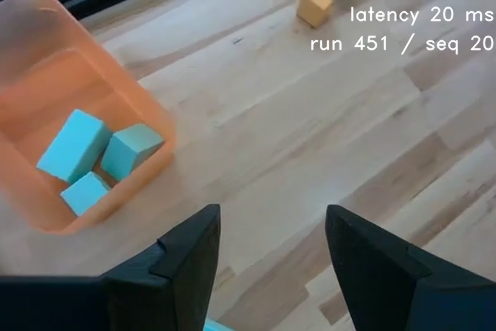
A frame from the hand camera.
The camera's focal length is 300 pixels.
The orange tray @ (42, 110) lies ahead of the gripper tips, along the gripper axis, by 7.8 inches.
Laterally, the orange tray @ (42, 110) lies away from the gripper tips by 8.6 inches to the left.
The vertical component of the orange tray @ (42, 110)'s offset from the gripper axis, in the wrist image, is 0.3 inches up.
